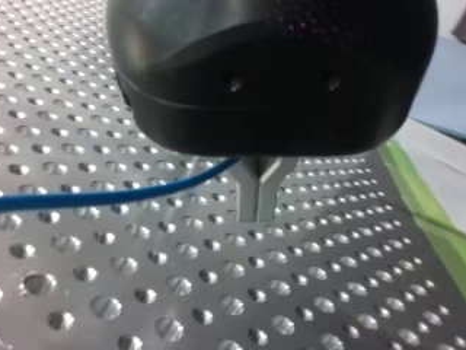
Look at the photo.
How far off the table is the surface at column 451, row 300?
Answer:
Around 0.0 cm.
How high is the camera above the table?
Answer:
Around 9.9 cm.
